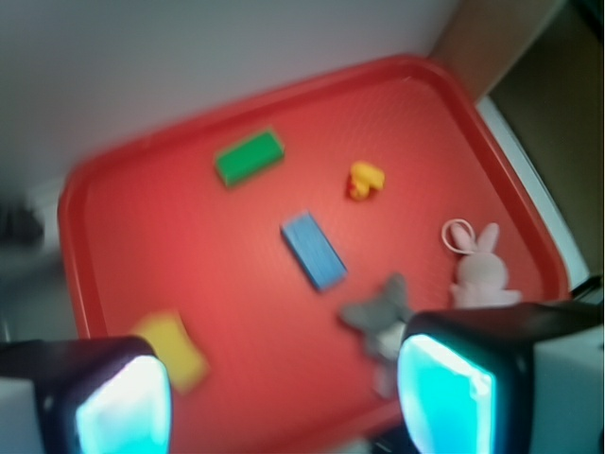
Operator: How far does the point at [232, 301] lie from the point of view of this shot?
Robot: 28.7cm
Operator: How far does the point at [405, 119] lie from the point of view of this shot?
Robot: 32.6cm
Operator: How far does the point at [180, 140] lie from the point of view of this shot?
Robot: 31.8cm
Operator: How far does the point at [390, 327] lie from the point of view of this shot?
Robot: 26.7cm
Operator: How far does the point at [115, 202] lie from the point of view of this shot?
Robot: 30.7cm
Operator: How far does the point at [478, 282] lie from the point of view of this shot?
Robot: 26.9cm
